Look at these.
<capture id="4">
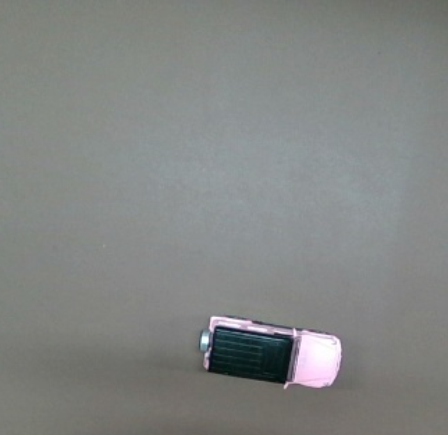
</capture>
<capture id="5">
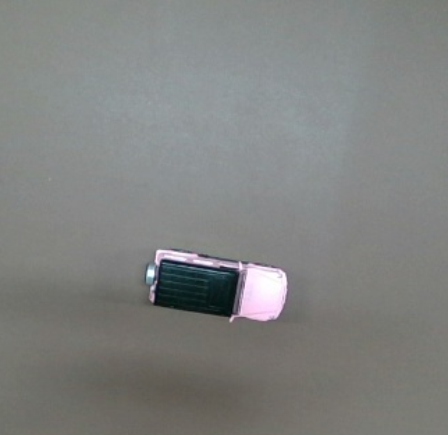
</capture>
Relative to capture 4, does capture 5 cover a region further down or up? Down.
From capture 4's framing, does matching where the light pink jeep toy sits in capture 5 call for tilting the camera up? No.
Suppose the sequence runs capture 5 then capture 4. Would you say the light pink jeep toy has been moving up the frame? No.
